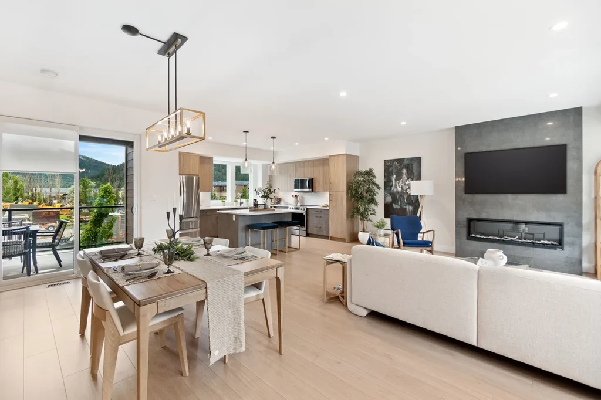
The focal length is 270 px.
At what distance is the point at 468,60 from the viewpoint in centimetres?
279

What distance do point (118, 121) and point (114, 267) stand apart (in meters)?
3.26

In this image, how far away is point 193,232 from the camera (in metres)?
6.64

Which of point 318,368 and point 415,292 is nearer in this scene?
point 318,368

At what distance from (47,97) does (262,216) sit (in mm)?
3877

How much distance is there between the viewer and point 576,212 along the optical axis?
434 centimetres

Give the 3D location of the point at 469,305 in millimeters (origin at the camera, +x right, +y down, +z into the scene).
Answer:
(1355, 848, 2150)

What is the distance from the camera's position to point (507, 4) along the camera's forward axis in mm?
1978

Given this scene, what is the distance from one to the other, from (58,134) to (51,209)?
1.12 meters

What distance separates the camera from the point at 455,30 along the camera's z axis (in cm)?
228

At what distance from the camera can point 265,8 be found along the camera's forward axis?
201 cm

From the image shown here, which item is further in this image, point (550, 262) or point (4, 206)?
point (550, 262)

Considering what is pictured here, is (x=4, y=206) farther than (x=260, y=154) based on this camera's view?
No

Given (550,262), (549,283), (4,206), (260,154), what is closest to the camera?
(549,283)

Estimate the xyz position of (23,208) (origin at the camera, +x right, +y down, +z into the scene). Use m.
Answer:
(-3.91, 0.12, 3.79)

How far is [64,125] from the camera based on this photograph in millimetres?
4000

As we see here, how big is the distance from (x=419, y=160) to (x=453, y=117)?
1557mm

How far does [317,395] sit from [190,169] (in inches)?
245

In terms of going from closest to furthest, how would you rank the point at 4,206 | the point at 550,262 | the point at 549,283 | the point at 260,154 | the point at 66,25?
the point at 549,283 → the point at 66,25 → the point at 4,206 → the point at 550,262 → the point at 260,154

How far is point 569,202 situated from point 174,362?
599cm

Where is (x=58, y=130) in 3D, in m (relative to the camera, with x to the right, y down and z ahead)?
(-3.58, -1.03, 3.98)

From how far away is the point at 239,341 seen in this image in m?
1.94

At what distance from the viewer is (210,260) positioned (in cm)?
226
